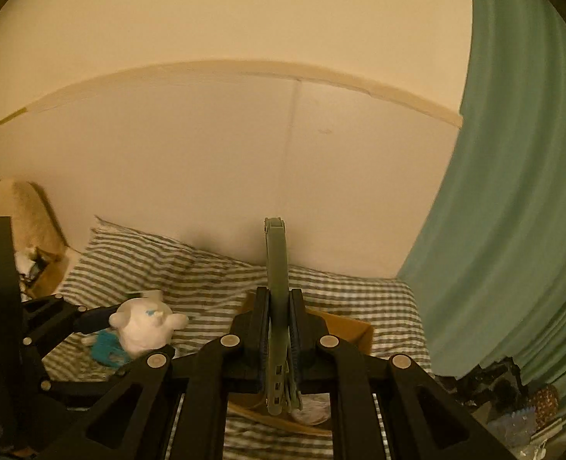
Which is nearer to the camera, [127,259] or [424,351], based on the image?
[424,351]

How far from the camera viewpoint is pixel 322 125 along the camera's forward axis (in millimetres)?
377

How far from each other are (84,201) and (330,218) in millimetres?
710

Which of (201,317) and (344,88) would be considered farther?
(201,317)

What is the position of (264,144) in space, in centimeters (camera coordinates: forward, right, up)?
(41.0, -3.3, 15.3)

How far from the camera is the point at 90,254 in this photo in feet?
1.448

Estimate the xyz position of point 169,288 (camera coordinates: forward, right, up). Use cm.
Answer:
(46.9, -24.9, -12.7)

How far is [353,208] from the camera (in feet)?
1.500

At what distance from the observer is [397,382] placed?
0.054m

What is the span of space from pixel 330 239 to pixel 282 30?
0.422m

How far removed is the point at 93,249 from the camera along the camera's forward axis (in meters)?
0.459

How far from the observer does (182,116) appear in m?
0.391

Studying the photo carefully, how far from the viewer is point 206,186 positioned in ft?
1.545

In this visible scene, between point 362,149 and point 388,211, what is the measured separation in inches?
5.50

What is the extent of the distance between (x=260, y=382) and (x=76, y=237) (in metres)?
0.951

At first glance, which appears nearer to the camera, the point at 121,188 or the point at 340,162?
the point at 340,162

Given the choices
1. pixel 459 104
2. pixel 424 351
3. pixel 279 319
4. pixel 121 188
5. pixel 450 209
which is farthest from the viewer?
pixel 121 188

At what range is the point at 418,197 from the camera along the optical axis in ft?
1.385

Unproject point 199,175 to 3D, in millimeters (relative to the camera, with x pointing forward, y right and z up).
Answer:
(459, -170, 113)

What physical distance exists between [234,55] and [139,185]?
364mm

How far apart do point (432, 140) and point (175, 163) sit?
50.9cm

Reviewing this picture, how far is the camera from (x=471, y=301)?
0.629m

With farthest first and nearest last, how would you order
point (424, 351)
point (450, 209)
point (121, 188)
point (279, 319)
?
point (121, 188)
point (450, 209)
point (424, 351)
point (279, 319)
